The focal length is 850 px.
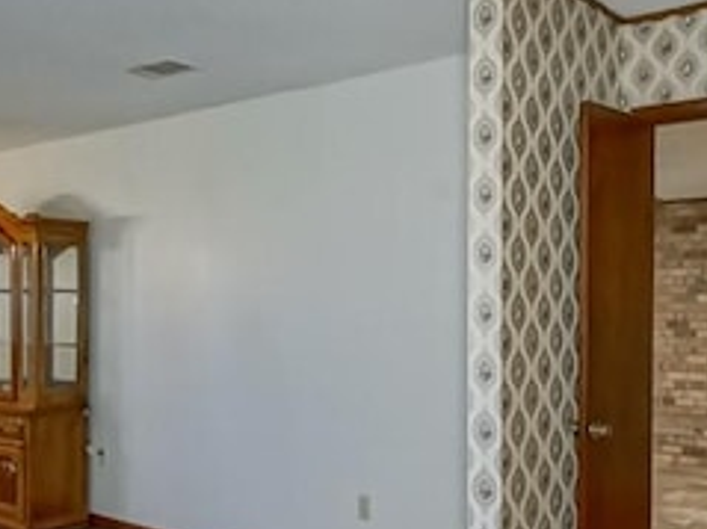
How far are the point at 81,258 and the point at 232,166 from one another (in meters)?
1.40

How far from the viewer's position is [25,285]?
535cm

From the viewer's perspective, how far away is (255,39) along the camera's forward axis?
3636 mm

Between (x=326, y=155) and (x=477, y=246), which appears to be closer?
(x=477, y=246)

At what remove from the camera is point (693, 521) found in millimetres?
5425

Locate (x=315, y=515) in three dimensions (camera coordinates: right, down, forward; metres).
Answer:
(-0.17, 1.25, 4.23)

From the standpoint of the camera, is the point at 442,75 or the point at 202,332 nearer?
the point at 442,75

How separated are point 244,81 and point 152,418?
2.08 m

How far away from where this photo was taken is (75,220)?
5.59 m

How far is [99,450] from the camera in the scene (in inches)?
214

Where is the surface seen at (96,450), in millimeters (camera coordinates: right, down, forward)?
(-1558, 1156, 5443)

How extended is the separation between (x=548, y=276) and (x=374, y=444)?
1.60 m

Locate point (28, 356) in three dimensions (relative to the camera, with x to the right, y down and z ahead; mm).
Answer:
(-1896, 548, 5283)

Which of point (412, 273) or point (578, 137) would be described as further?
point (412, 273)

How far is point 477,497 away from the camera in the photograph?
2.54m

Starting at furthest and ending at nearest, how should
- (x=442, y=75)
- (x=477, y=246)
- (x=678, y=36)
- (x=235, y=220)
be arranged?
(x=235, y=220) → (x=442, y=75) → (x=678, y=36) → (x=477, y=246)

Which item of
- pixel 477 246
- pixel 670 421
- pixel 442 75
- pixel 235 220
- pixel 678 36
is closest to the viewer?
pixel 477 246

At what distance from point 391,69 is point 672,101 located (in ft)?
4.69

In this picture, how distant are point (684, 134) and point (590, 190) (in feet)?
7.76

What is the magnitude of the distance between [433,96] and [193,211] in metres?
1.71

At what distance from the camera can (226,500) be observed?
15.3ft

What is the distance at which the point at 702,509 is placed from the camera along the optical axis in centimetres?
573

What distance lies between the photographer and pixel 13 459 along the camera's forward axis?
525cm
